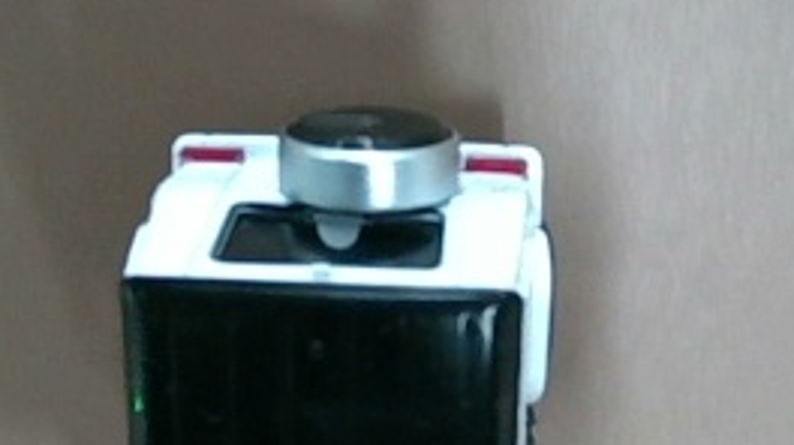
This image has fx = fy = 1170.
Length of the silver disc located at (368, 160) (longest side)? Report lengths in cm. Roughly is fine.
The real-world length of the silver disc located at (368, 160) comes to approximately 2 cm.
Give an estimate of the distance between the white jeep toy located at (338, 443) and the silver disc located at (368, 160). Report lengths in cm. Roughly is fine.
distance from the white jeep toy located at (338, 443) to the silver disc located at (368, 160) is roughly 3 cm
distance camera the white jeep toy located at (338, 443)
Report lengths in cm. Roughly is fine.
The z-distance from the camera to the white jeep toy located at (338, 443) is 12 cm.
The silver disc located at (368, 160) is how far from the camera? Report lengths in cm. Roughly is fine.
Along the camera's viewing axis, the silver disc located at (368, 160) is 13 cm out.
